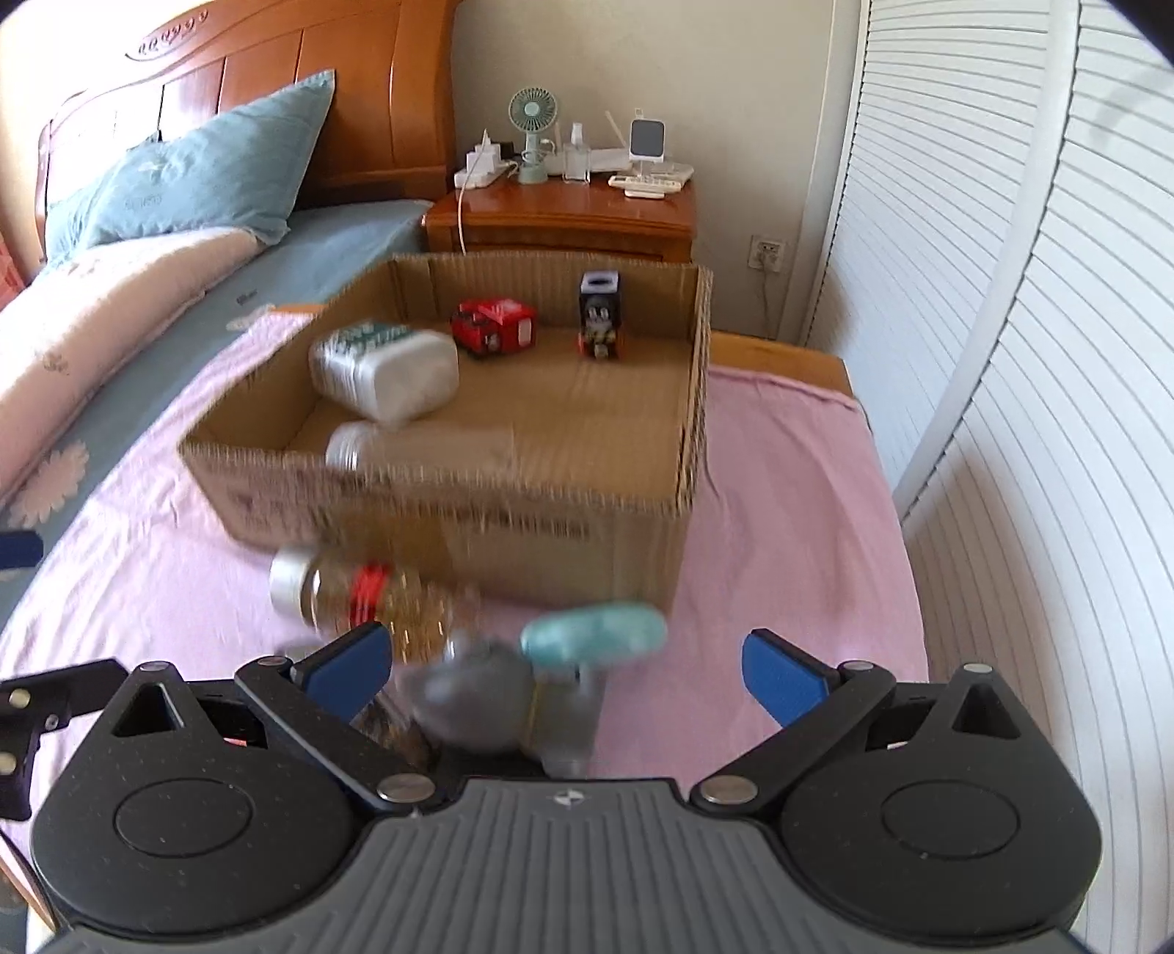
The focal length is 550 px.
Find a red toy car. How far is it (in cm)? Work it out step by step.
Position in the image: (492, 323)
Endpoints: (450, 329), (533, 325)
Size in pixels = √((533 - 450)² + (329 - 325)²) = 83 px
True size ≈ 5.9 cm
Depth = focal length × true size / size in pixels = 550 × 5.9 / 83 = 39.1 cm
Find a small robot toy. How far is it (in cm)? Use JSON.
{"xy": [602, 316], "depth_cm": 34.5}
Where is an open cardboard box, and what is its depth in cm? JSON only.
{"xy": [529, 533], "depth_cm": 20.8}
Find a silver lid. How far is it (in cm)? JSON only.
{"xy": [291, 581], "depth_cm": 21.8}
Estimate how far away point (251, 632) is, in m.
0.241
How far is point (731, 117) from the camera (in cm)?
92.7
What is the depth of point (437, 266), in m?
0.387
